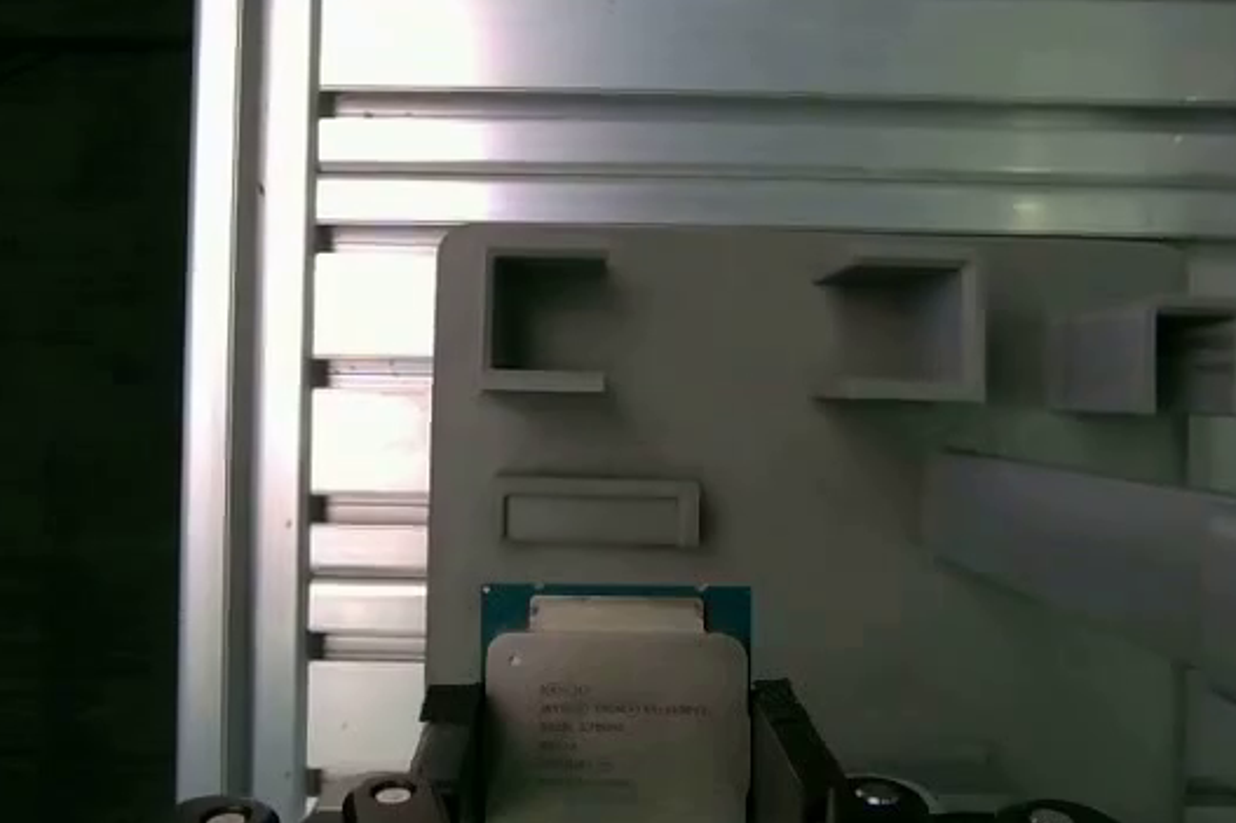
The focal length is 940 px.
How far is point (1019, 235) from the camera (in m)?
0.277
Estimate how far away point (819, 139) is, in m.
0.277
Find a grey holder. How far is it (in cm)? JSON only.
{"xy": [1096, 359], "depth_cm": 24.6}
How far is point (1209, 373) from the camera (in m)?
0.238
